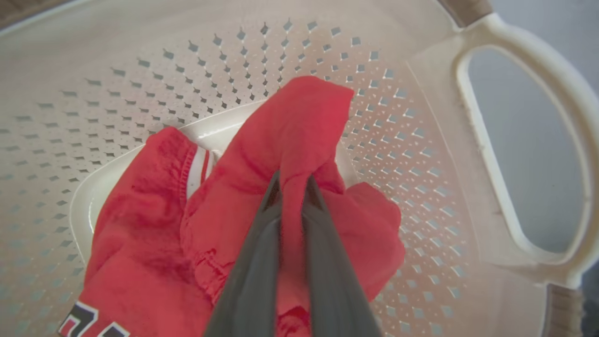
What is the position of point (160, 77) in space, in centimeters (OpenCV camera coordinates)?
(-7.8, -4.8, 12.9)

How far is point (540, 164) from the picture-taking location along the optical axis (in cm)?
26.5

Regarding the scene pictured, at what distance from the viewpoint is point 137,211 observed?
0.148m

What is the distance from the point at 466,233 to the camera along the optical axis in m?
0.140

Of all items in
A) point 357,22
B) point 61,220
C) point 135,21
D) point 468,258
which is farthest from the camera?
point 61,220

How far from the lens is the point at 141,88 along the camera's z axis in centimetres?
13.2

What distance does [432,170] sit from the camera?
0.497ft

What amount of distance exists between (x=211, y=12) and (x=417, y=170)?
15.7 centimetres

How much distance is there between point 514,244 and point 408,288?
0.092 meters

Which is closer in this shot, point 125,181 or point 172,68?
point 172,68

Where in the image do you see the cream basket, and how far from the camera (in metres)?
(398, 70), 0.135 metres

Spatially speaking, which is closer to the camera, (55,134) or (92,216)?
(55,134)

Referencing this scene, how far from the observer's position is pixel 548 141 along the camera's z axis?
265 millimetres

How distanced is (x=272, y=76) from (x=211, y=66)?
4.5 centimetres

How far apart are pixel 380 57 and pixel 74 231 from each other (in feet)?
0.873

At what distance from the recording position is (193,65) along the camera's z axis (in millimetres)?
130

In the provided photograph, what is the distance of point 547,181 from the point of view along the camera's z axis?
0.872ft

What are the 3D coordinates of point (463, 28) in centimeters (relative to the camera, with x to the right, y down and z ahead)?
(7.3, -5.9, 9.8)
